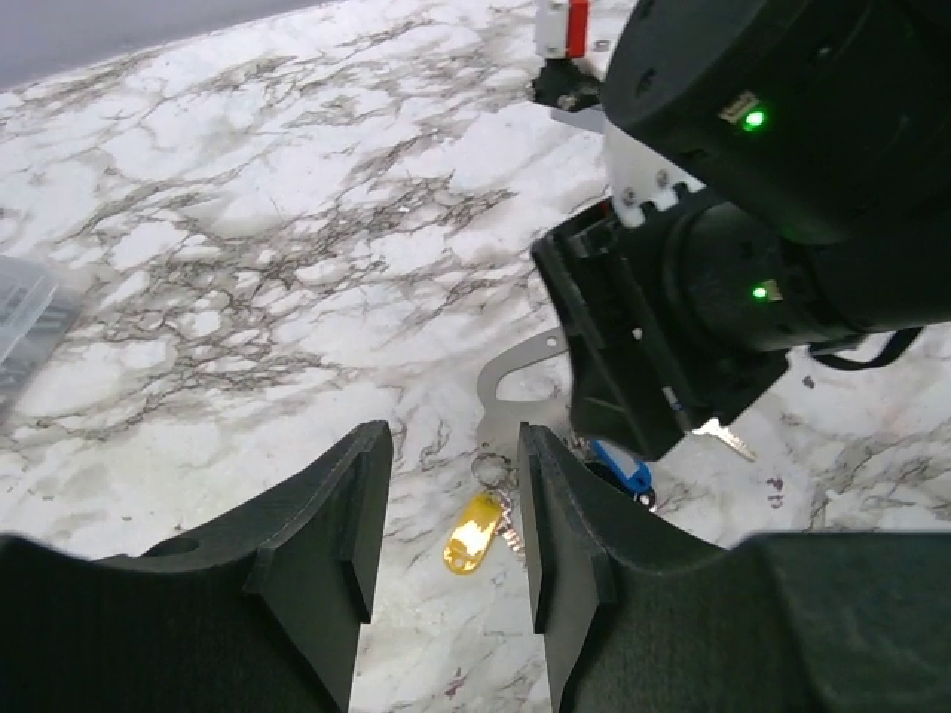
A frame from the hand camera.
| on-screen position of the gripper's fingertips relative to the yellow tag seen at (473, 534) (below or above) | above |
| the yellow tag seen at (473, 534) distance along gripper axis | 6.1 centimetres |
